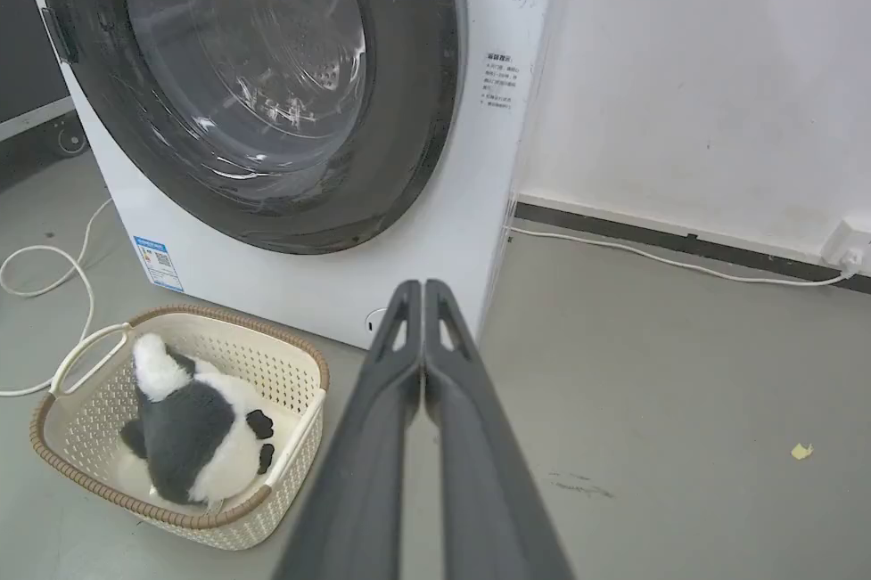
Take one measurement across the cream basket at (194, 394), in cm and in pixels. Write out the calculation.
Actual span ≈ 25.4 cm
Edge pixels: (135, 514), (236, 313)
Span in pixels = √((236 − 135)² + (514 − 313)²) = 225 px
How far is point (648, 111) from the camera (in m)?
0.86
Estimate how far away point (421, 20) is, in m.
0.36
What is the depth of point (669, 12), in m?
0.76
